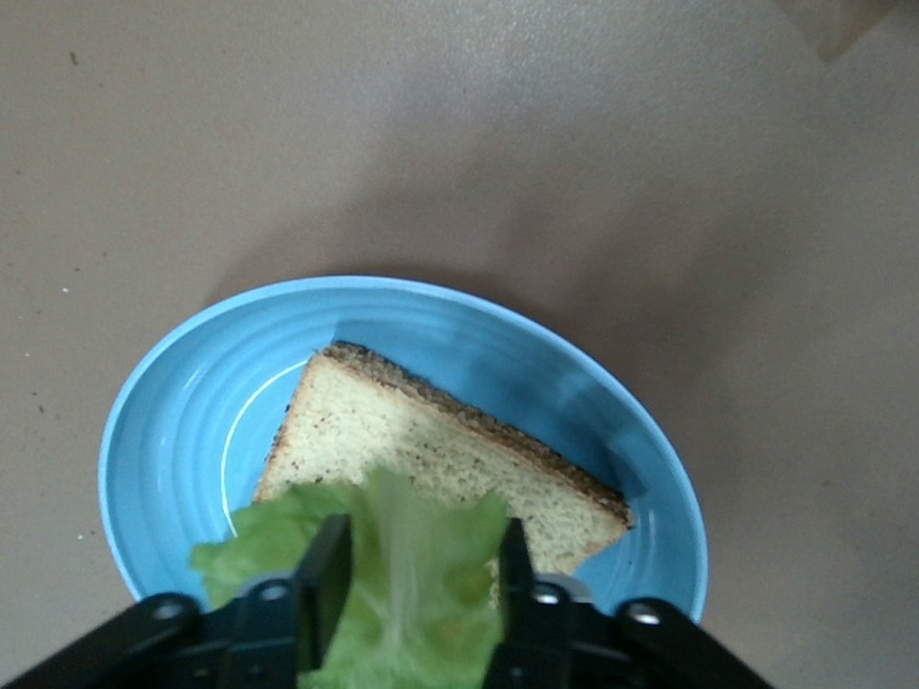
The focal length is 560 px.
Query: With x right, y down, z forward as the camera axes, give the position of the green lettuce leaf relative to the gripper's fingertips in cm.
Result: (-0.1, 1.9, -0.7)
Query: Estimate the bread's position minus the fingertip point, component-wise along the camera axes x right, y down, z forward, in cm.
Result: (-2.1, -3.9, 0.8)
